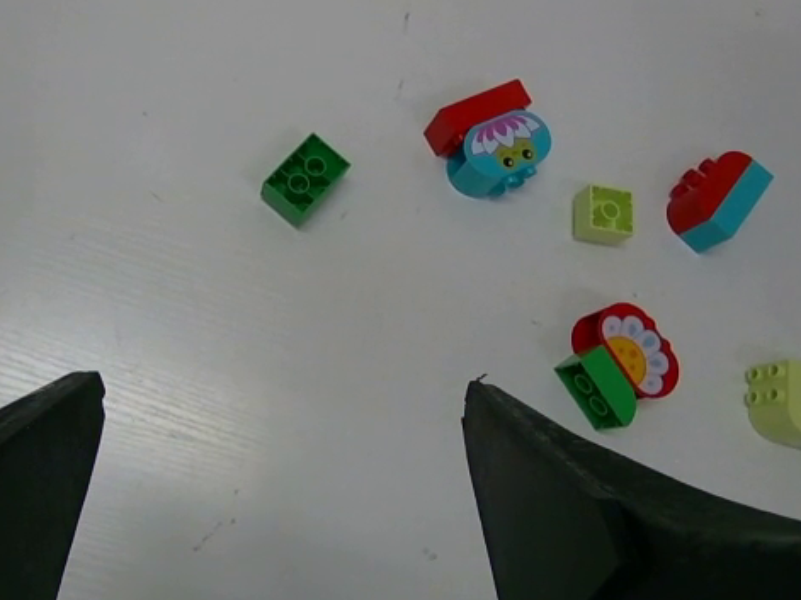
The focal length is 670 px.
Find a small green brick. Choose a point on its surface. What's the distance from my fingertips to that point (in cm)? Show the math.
Where the fingertips would meet: at (278, 393), depth ≈ 14.9 cm
Small green brick: at (312, 172), depth ≈ 41.5 cm
Forward = object depth − fingertip depth = 41.5 − 14.9 = 26.6 cm
Right of the fingertips ≈ 1.0 cm
Down from the fingertips ≈ -10.8 cm
Distance = √(forward² + right² + down²) = √(26.6² + 1.0² + (-10.8)²) = 28.7 cm
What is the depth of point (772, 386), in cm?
42.8
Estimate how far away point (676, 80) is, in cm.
49.5
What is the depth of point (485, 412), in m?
0.131
